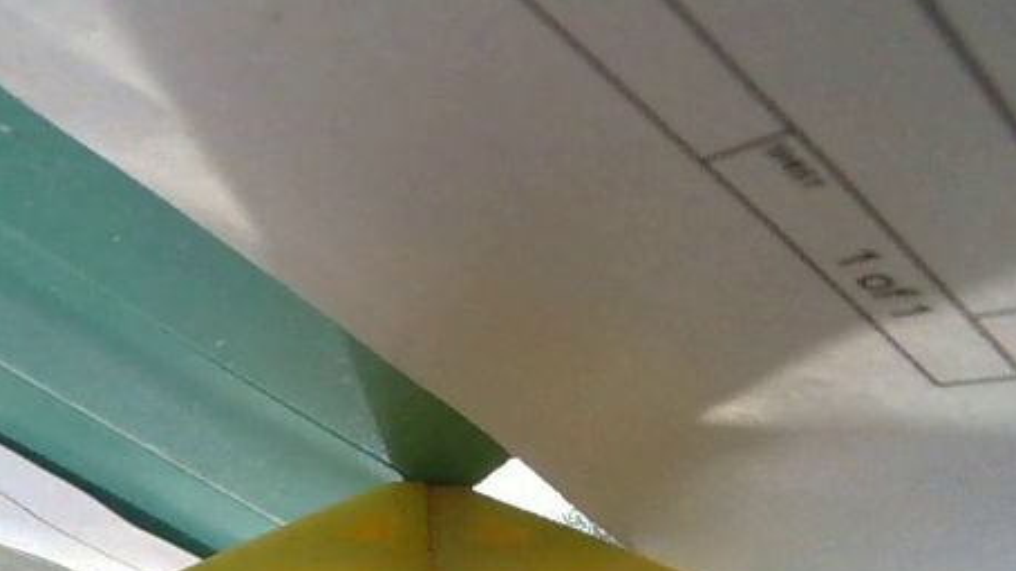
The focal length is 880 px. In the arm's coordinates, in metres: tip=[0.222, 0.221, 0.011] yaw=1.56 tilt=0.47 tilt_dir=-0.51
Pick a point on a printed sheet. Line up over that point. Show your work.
Printed sheet: at (607, 119)
Going straight down, the gripper lands at: (437, 515)
Error right in the image ≈ 0.008 m
Error up in the image ≈ 0.060 m
Image right, in the arm's axes = (cos(yaw), sin(yaw)) = (cos(1.56), sin(1.56)) = (0.011, 1.000)
Image up, in the arm's axes = (-sin(yaw), cos(yaw)) = (-1.000, 0.011)
Move = error right × image right + error up × image up = 0.008 × (0.011, 1.000) + 0.060 × (-1.000, 0.011) = (-0.060, 0.009) m
New position = tip + move = (0.222, 0.221) + (-0.060, 0.009) = (0.162, 0.230) m
Length of the move = √((-0.060)² + 0.009²) = 0.061 m
Lined up already (within 0.02 m)? 0.061 ≥ 0.02, so no
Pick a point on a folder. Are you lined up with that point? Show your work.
Folder: at (50, 278)
Going straight down, the gripper lands at: (437, 515)
Error right in the image ≈ -0.036 m
Error up in the image ≈ 0.030 m
Image right, in the arm's axes = (cos(yaw), sin(yaw)) = (cos(1.56), sin(1.56)) = (0.011, 1.000)
Image up, in the arm's axes = (-sin(yaw), cos(yaw)) = (-1.000, 0.011)
Move = error right × image right + error up × image up = -0.036 × (0.011, 1.000) + 0.030 × (-1.000, 0.011) = (-0.030, -0.036) m
New position = tip + move = (0.222, 0.221) + (-0.030, -0.036) = (0.192, 0.185) m
Length of the move = √((-0.030)² + (-0.036)²) = 0.047 m
Lined up (within 0.02 m)? 0.047 ≥ 0.02, so no
